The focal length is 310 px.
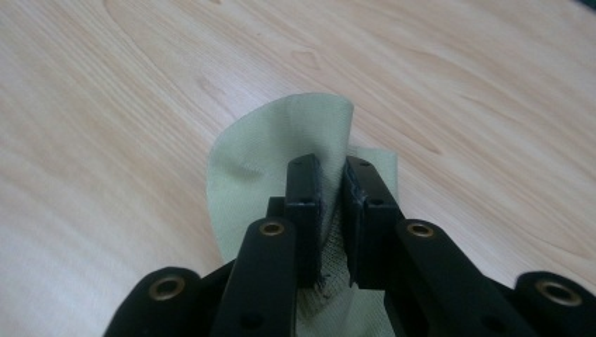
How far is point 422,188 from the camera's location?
0.179 meters

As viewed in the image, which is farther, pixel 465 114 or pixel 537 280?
pixel 465 114

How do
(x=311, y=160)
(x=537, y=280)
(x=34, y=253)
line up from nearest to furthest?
(x=537, y=280), (x=311, y=160), (x=34, y=253)

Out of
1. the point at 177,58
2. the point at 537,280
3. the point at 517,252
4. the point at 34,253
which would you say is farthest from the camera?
the point at 177,58

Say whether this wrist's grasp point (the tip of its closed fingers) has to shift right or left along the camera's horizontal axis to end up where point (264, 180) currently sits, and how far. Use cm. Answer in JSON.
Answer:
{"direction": "left", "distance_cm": 2.3}

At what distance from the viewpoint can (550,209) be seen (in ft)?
0.598

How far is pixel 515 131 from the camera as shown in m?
0.200

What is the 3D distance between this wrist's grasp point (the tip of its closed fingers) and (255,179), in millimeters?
37

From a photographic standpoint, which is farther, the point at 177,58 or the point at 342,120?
the point at 177,58

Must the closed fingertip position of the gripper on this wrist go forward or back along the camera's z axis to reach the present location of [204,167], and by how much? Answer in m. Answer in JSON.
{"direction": "forward", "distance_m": 0.058}

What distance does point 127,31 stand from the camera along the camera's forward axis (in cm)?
19.7

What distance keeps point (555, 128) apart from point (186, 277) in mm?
248

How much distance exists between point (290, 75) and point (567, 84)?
20.0 centimetres

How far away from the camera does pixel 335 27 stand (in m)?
0.215

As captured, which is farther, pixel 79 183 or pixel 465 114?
pixel 465 114

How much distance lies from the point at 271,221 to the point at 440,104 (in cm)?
17.0

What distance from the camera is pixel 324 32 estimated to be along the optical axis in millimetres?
212

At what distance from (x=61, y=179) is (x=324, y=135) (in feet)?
0.475

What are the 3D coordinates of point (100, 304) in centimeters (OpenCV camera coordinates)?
(-9.3, 6.4, 14.3)

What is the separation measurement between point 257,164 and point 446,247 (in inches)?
3.49

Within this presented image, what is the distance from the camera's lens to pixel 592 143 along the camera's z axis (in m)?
0.202

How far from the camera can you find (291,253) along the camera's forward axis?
0.209 ft

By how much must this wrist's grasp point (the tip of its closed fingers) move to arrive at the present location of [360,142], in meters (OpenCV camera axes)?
(0.029, -0.022, 0.072)

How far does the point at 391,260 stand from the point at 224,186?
8.8cm

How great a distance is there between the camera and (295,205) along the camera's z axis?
3.04 inches

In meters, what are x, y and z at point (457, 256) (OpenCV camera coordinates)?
(0.033, 0.018, 0.062)

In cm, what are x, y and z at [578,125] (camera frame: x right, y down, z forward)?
(19.2, -2.9, 20.7)
